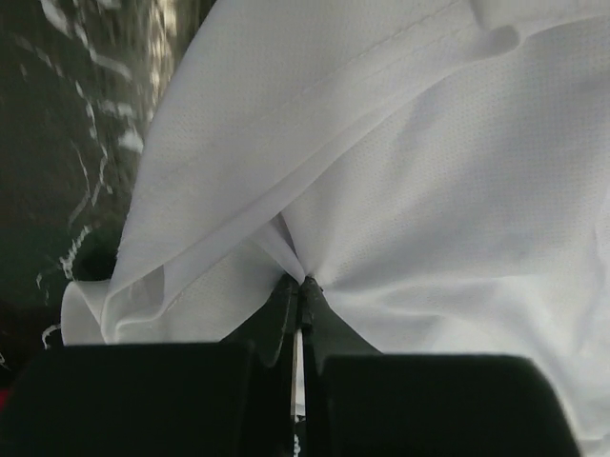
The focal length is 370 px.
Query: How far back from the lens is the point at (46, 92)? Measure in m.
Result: I'd say 0.096 m.
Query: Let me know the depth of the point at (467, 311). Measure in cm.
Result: It's about 16.1 cm away.
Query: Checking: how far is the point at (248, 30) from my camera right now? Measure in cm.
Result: I'd estimate 9.2 cm.
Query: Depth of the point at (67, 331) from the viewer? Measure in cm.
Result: About 14.8 cm from the camera.
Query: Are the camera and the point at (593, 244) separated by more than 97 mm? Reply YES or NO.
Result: YES
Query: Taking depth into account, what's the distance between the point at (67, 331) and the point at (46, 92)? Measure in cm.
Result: 9.7 cm or so.
